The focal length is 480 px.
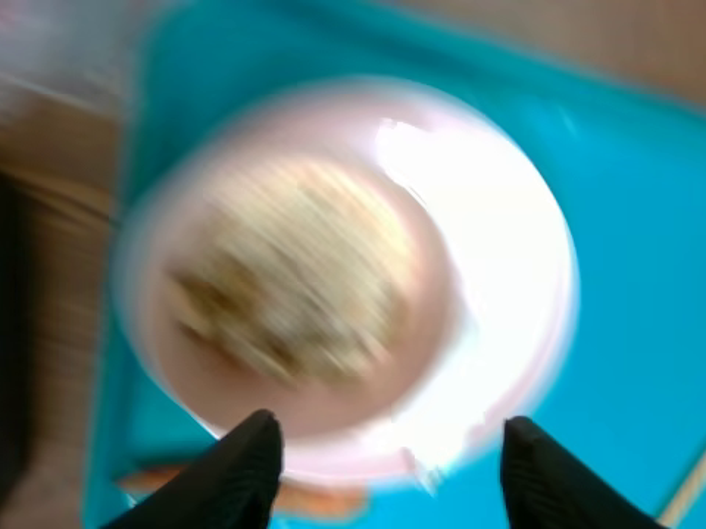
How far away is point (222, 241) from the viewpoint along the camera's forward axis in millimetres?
197

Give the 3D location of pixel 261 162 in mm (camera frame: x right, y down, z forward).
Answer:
(-36, -41, 195)

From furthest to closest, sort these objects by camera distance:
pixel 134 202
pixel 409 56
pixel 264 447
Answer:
pixel 134 202, pixel 409 56, pixel 264 447

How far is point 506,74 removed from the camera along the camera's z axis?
0.635ft

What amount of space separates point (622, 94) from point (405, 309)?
13.3 centimetres

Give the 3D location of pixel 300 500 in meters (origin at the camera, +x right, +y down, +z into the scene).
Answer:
(-0.025, 0.116, 0.236)

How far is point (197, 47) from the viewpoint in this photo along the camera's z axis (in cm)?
19.3

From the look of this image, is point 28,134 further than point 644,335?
No

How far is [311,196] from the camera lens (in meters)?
0.20

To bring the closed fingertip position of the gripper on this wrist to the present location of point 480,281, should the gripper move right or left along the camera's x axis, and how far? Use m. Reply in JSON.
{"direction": "right", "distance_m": 0.054}

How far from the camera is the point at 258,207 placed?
198 mm

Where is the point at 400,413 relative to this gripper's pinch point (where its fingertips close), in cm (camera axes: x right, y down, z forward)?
(1.3, 2.7, 10.1)

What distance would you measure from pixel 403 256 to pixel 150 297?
0.10m

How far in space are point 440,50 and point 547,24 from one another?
0.173ft

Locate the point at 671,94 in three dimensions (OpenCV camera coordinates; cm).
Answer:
(14.8, -7.9, 20.9)

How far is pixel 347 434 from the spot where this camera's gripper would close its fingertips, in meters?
0.11

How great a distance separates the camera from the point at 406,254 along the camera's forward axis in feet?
0.69

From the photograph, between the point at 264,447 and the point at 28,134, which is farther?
the point at 28,134

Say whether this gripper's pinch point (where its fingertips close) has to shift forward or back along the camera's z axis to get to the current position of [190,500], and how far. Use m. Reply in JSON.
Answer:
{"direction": "back", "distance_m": 0.033}

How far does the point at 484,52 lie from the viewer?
0.617 ft

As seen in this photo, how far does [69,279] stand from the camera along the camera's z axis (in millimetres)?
228

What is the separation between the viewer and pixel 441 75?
7.91 inches

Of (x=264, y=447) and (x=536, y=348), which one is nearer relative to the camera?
(x=264, y=447)

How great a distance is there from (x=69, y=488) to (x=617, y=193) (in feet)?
1.04

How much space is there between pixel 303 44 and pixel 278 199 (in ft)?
0.21

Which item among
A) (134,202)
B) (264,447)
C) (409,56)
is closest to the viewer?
(264,447)

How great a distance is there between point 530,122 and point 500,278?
73mm
